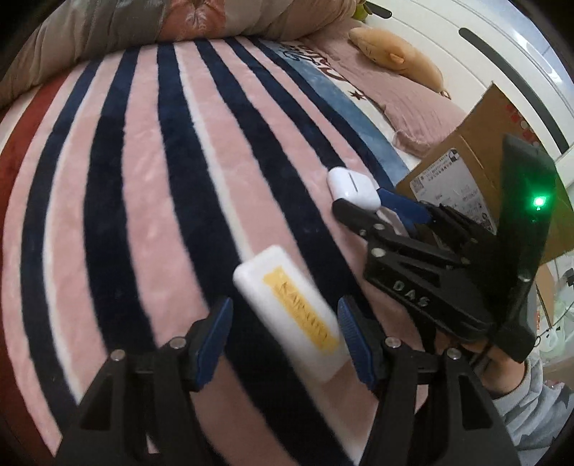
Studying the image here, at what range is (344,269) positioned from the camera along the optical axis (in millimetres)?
158

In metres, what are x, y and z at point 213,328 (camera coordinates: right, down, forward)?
(-0.032, 0.037, 0.087)

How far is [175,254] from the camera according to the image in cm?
11.7

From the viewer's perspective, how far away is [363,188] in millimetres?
181

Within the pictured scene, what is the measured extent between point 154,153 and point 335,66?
453 mm

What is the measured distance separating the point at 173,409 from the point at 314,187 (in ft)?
0.581

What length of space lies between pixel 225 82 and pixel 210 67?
2.31 inches

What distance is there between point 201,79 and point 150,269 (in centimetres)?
23.9

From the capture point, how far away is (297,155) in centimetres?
19.1

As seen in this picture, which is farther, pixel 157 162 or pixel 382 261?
pixel 157 162

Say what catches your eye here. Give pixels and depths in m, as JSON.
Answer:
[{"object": "yellow label", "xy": [303, 310], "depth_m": 0.118}]

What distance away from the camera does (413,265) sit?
10.2 cm

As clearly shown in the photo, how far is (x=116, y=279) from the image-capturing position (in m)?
0.096

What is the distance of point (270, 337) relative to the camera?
0.389 feet

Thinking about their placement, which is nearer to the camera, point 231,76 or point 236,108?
point 236,108

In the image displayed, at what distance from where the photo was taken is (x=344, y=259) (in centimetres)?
16.2

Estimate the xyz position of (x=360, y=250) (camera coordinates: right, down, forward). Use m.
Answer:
(0.060, 0.007, 0.171)

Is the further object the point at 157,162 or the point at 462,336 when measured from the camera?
the point at 157,162
